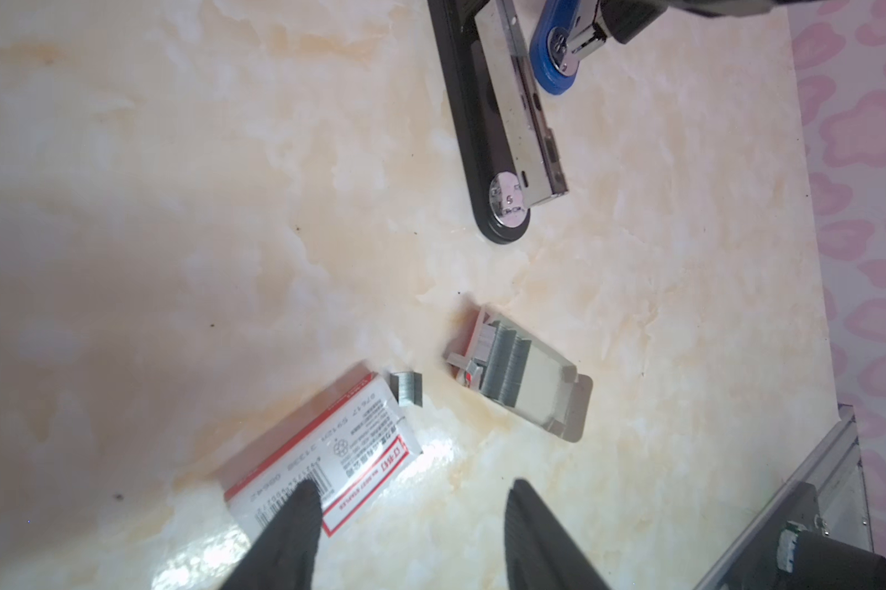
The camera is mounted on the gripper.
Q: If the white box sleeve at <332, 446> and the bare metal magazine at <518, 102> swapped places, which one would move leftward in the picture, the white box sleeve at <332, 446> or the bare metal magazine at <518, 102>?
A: the bare metal magazine
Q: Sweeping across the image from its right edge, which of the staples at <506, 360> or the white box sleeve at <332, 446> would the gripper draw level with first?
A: the staples
